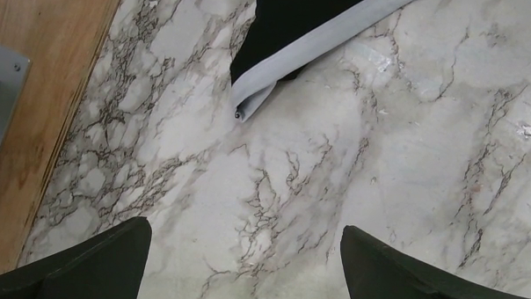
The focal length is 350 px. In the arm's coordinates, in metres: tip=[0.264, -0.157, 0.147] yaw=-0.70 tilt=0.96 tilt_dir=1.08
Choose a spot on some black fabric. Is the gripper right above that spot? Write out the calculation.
Black fabric: pixel (295, 4)
Where the gripper would land: (293, 222)
Offset right in the picture ≈ 0.007 m
Offset up in the picture ≈ 0.170 m
Picture right, in the arm's axes = (cos(yaw), sin(yaw)) = (cos(-0.70), sin(-0.70)) = (0.765, -0.644)
Picture up, in the arm's axes = (-sin(yaw), cos(yaw)) = (0.644, 0.765)
Move = offset right · picture right + offset up · picture up = 0.007 · (0.765, -0.644) + 0.170 · (0.644, 0.765) = (0.115, 0.126) m
Target = tip + move = (0.264, -0.157) + (0.115, 0.126) = (0.379, -0.031) m
Length of the move = √(0.115² + 0.126²) = 0.171 m
Lined up (within 0.02 m)? 0.171 ≥ 0.02, so no
